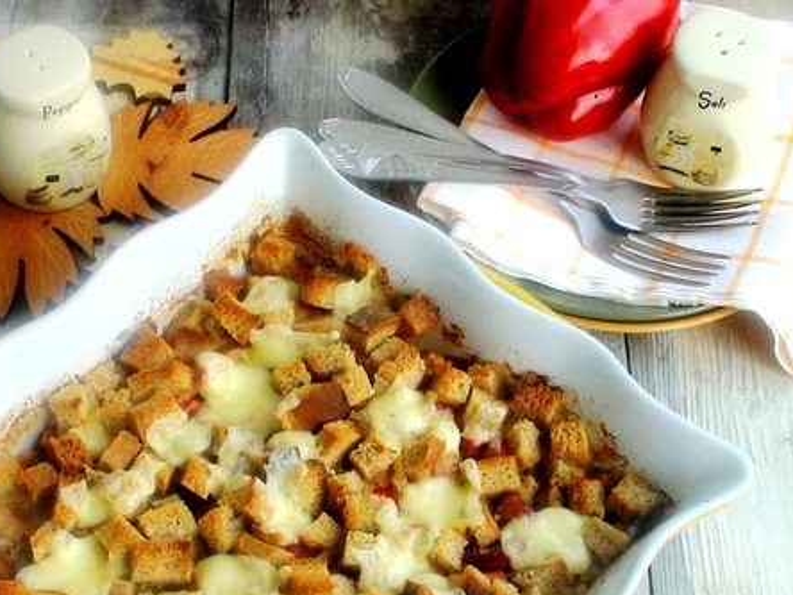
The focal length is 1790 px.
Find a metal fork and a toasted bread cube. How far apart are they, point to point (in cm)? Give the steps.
Metal fork: at (534, 174), depth ≈ 74.3 cm
Toasted bread cube: at (317, 406), depth ≈ 64.5 cm
Offset across the image ≈ 13.1 cm
Depth offset = 74.3 - 64.5 = 9.8 cm
Distance = sqrt(offset across the image^2 + depth offset^2) = sqrt(13.1^2 + 9.8^2) = 16.4 cm
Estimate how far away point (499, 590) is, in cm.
61.5
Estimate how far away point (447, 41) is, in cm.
81.3
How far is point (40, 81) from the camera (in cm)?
68.9
